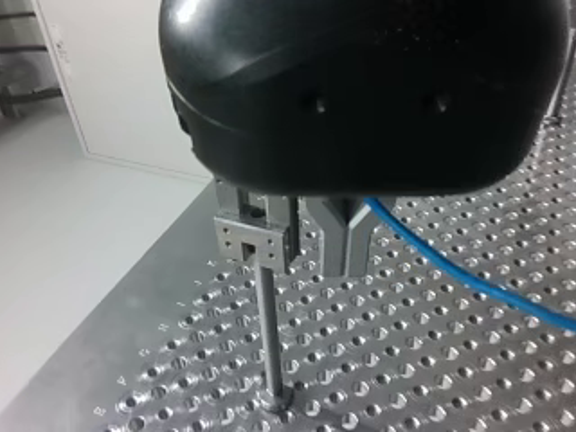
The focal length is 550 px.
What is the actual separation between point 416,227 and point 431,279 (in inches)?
2.12

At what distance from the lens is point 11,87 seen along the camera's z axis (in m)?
1.993

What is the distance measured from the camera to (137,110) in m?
1.603

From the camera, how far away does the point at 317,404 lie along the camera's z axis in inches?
11.25

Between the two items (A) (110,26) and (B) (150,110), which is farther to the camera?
(B) (150,110)

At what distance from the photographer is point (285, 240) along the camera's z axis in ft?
0.676

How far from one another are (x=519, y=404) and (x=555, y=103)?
31.8cm

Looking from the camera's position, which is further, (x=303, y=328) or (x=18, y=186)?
(x=18, y=186)

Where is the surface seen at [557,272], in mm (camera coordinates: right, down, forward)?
(175, 37, 353)

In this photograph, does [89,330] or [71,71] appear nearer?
[89,330]

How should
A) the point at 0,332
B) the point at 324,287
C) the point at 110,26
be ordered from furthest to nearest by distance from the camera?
1. the point at 110,26
2. the point at 0,332
3. the point at 324,287

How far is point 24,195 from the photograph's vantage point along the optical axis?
1684 mm

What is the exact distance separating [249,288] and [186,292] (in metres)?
0.041

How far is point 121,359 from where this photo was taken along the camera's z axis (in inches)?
12.38

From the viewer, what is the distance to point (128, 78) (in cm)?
154.2

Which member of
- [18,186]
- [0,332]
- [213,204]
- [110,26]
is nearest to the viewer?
[213,204]

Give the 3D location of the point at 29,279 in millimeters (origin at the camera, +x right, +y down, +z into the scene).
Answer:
(-655, 163, 1406)

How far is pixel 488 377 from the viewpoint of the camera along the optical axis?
0.293 m

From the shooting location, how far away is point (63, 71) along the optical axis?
1.610 m

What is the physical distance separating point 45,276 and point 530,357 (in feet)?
4.414

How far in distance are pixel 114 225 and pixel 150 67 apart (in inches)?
17.59

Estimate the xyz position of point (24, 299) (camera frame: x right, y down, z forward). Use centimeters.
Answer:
(-64.5, 20.5, 135.7)

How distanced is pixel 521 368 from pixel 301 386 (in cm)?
12.1
